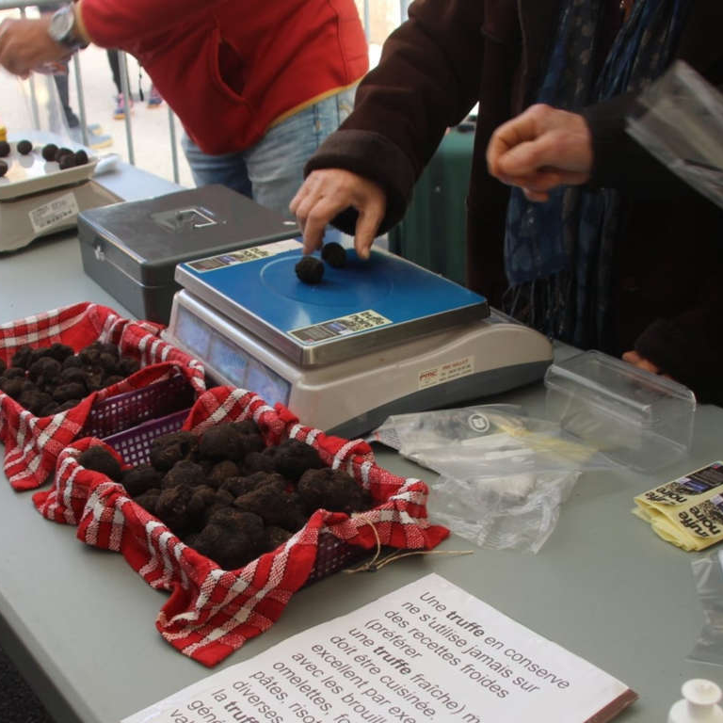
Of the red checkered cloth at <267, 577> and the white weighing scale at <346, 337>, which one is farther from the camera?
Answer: The white weighing scale is the more distant one.
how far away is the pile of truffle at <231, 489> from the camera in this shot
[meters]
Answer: 1.17 metres.
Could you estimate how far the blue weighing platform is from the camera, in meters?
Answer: 1.36 metres from the camera.
